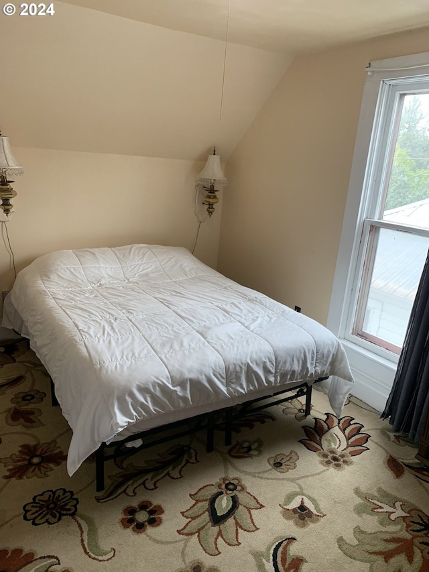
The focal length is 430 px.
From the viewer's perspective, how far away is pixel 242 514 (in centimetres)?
189

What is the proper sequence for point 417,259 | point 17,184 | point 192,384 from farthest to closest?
point 17,184 → point 417,259 → point 192,384

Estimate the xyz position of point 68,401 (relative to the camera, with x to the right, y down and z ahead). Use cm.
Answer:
(-67, 53, 198)

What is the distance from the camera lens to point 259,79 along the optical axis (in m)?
3.23

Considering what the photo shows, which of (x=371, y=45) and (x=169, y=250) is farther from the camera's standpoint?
(x=169, y=250)

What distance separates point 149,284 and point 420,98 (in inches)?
80.2

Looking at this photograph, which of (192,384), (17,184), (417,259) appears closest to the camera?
(192,384)

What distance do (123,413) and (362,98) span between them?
2291mm

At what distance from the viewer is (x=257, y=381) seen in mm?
2156

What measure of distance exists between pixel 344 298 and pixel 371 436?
0.90 m

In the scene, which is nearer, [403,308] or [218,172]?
[403,308]

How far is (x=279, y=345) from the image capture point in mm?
2258

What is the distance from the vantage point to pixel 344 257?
2.91 meters

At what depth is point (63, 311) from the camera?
243 cm

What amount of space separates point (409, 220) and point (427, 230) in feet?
0.48

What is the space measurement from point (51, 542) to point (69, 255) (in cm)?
190

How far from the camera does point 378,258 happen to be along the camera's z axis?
2809 mm

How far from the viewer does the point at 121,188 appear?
352 cm

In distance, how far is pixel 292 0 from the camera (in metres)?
2.03

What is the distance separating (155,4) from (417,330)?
2211mm

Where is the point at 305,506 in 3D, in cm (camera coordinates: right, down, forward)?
(41, 100, 196)

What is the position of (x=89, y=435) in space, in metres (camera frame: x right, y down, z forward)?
(-0.51, 0.61, 1.77)

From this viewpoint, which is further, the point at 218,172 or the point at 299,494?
the point at 218,172
